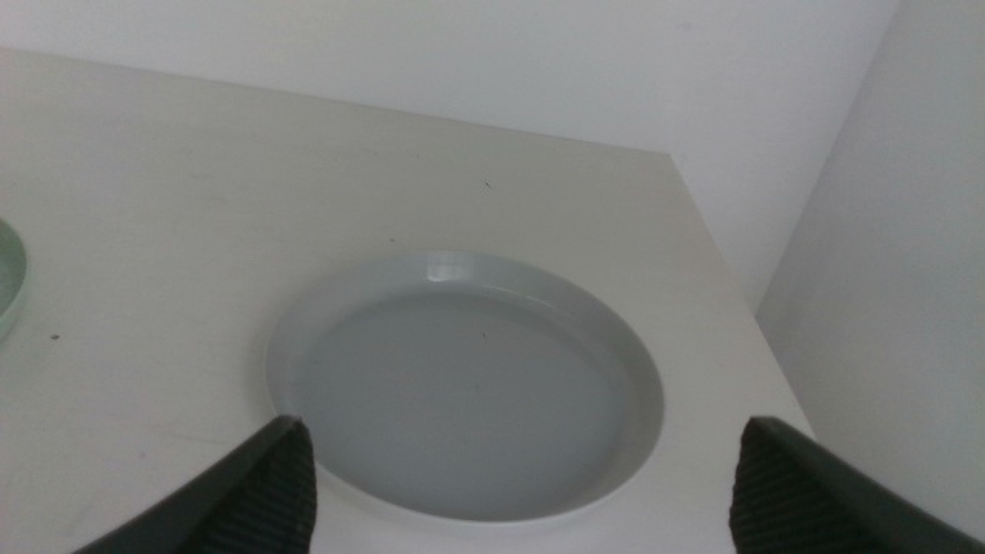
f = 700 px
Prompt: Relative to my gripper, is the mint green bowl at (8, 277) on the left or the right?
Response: left

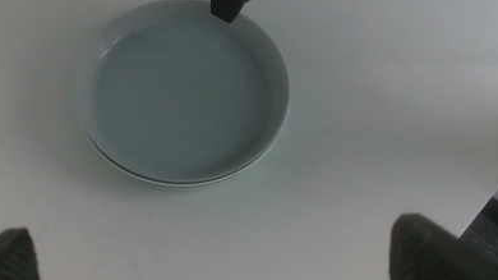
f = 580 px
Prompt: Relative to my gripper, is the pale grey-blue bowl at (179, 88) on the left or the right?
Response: left

